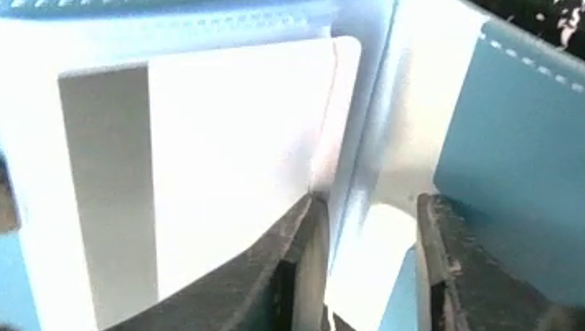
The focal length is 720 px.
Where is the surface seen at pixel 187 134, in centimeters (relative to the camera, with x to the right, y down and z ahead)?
(-1.7, -0.5, 12.4)

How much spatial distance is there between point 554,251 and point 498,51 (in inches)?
1.53

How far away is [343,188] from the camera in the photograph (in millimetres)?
153

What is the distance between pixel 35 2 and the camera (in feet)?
0.35

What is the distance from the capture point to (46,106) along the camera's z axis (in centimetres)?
11.3

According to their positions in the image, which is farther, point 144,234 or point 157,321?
point 144,234

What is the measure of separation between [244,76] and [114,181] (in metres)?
0.03

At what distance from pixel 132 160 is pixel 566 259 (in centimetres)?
7.8

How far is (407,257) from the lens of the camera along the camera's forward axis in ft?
0.52

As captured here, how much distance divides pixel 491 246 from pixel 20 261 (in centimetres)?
8.7

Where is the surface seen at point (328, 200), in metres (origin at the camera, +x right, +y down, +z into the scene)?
(0.008, 0.007, 0.152)

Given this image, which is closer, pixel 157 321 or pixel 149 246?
pixel 157 321

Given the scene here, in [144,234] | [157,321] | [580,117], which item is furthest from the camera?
[144,234]

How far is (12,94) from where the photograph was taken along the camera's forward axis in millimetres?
112

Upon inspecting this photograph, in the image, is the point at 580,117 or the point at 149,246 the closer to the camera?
the point at 580,117

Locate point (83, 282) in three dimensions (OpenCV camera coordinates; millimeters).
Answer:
(-38, 22, 141)

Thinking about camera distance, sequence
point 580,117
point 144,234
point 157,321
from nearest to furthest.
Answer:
point 157,321
point 580,117
point 144,234

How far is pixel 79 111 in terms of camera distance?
114 mm

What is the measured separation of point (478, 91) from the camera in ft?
0.40

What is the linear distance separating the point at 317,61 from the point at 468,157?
0.03 meters

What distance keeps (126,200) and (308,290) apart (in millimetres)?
35

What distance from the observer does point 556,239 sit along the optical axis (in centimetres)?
12.5

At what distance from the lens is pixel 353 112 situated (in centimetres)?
13.9
